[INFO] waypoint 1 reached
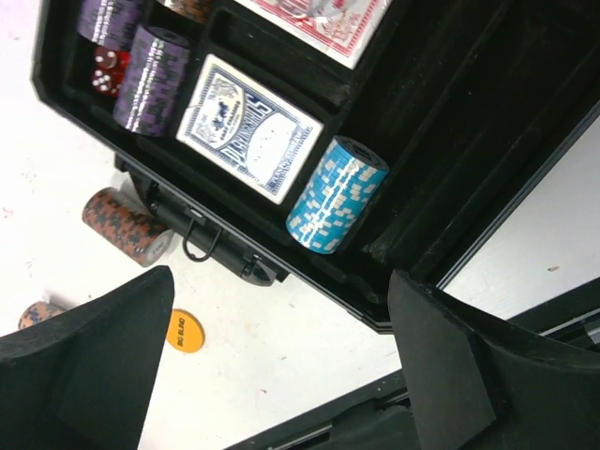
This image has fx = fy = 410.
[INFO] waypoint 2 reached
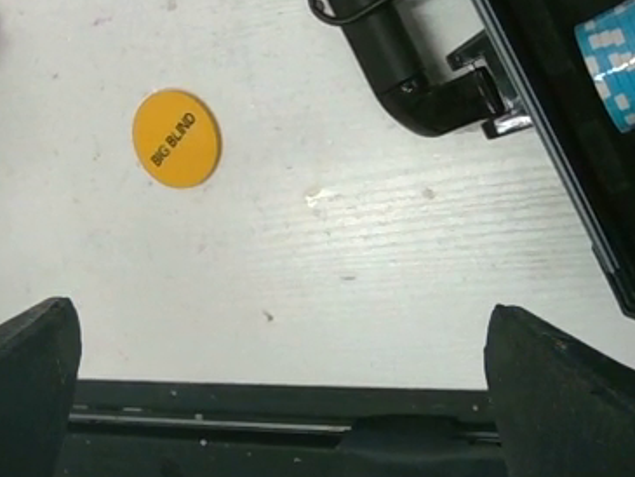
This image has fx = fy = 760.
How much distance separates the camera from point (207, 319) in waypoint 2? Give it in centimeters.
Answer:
39.4 cm
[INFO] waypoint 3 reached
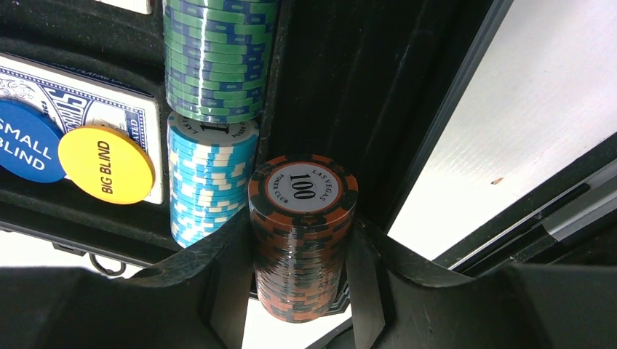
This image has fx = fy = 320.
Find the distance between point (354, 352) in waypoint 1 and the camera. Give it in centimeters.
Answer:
34.0 cm
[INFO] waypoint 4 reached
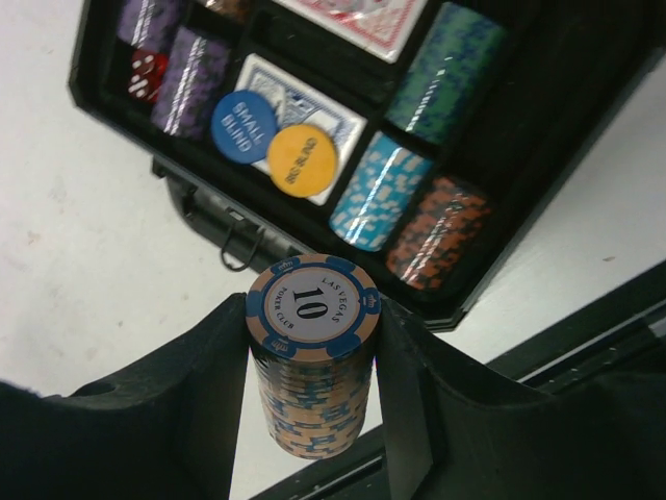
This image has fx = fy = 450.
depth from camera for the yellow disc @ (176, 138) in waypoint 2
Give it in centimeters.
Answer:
36.2 cm
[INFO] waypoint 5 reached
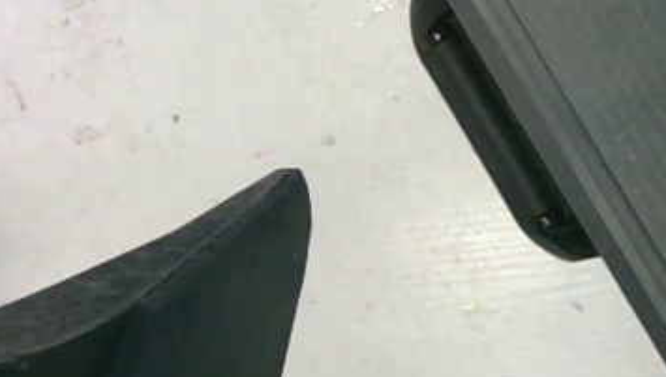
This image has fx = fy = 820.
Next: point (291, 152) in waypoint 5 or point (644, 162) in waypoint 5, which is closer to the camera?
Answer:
point (644, 162) in waypoint 5
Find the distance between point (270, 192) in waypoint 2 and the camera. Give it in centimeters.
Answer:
35.5 cm
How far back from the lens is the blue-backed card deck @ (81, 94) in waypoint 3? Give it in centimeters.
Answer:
14.6 cm
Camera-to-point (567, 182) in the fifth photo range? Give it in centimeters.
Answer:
26.5 cm
